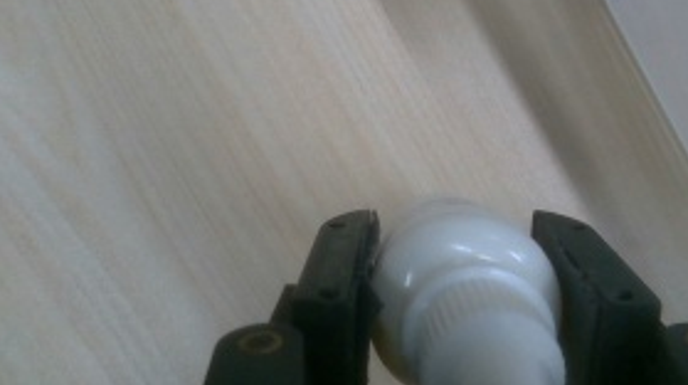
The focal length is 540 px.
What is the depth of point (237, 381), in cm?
6.2
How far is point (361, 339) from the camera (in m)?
0.080
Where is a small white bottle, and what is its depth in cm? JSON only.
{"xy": [472, 322], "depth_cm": 7.1}
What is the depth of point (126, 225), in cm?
14.9
